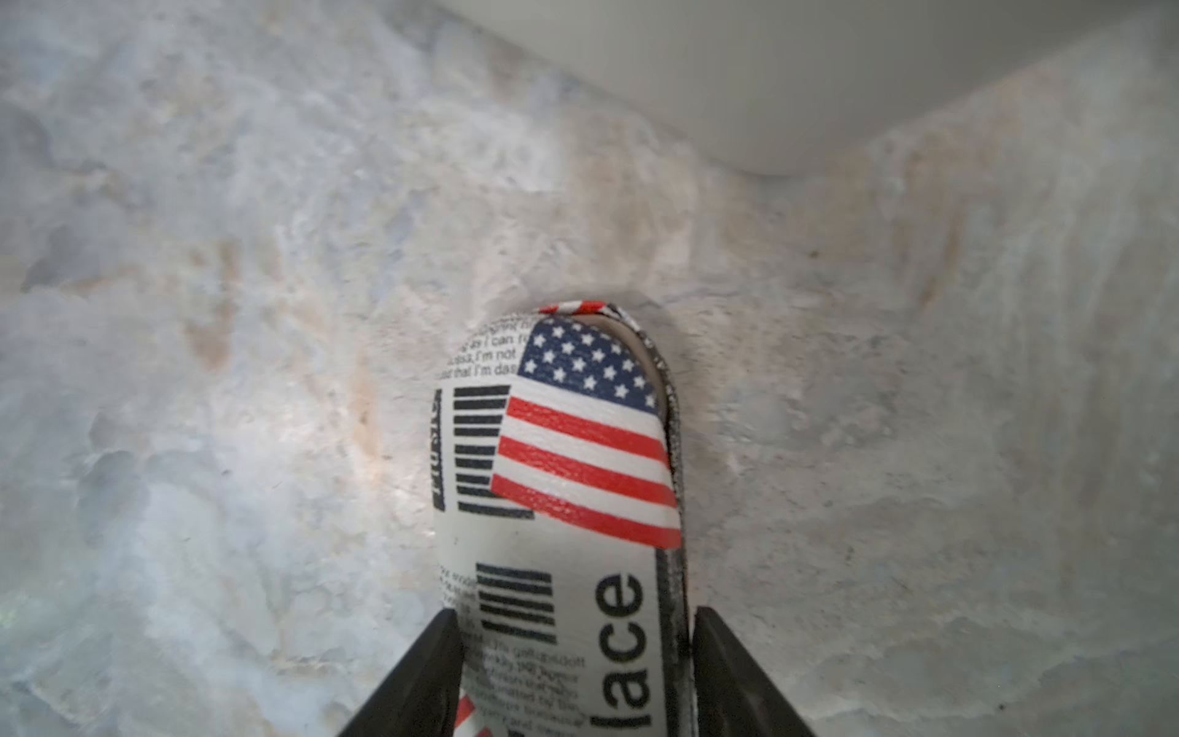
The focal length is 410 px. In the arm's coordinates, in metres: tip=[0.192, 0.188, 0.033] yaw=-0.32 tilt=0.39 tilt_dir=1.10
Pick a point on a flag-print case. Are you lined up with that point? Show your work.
Flag-print case: at (554, 433)
Where the gripper would land: (573, 627)
Gap right in the picture ≈ -0.004 m
Gap up in the picture ≈ 0.045 m
Picture right, in the arm's axes = (cos(yaw), sin(yaw)) = (cos(-0.32), sin(-0.32)) = (0.949, -0.315)
Picture up, in the arm's axes = (-sin(yaw), cos(yaw)) = (0.315, 0.949)
Move = gap right × picture right + gap up × picture up = -0.004 × (0.949, -0.315) + 0.045 × (0.315, 0.949) = (0.010, 0.044) m
New position = tip + move = (0.192, 0.188) + (0.010, 0.044) = (0.202, 0.232) m
Distance to move = √(0.010² + 0.044²) = 0.045 m
Lined up (within 0.02 m)? 0.045 ≥ 0.02, so no
